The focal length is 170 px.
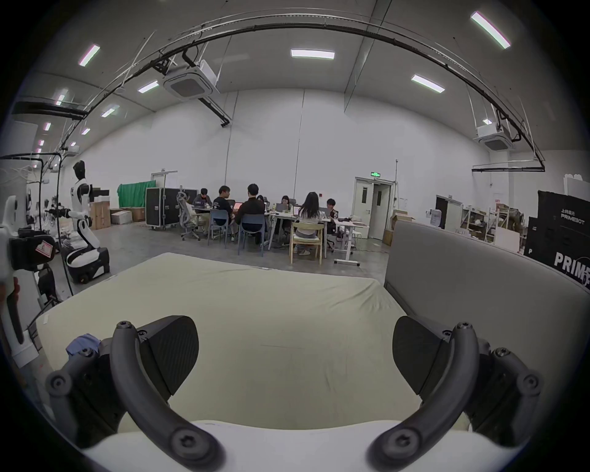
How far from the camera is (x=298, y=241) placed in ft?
9.972

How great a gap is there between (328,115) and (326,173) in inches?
88.36

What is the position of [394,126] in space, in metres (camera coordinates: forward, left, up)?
(5.159, -3.814, 4.216)

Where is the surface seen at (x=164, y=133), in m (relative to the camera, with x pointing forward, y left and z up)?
(5.623, 5.937, 4.727)

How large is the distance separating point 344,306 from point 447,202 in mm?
8228

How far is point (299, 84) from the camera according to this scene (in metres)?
4.878

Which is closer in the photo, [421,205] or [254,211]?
[254,211]

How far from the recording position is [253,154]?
5732 mm

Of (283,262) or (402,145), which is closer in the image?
(283,262)

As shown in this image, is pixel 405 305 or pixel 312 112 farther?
pixel 312 112

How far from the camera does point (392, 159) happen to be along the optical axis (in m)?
5.459

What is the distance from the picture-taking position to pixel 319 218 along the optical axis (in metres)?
2.856

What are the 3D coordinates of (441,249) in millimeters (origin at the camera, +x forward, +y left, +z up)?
(647, -701, -61)

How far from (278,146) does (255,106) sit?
6.626 feet

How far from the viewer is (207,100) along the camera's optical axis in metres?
3.866

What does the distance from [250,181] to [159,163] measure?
471.7 centimetres

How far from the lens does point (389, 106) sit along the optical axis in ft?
16.332

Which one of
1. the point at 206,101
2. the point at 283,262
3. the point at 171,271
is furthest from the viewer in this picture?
the point at 206,101

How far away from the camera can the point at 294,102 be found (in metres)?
5.244

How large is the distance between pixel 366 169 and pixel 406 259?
5591 mm

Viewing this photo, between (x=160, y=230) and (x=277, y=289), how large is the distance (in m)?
5.422

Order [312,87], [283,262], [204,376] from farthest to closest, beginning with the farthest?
[312,87]
[283,262]
[204,376]

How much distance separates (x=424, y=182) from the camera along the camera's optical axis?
5.515 metres
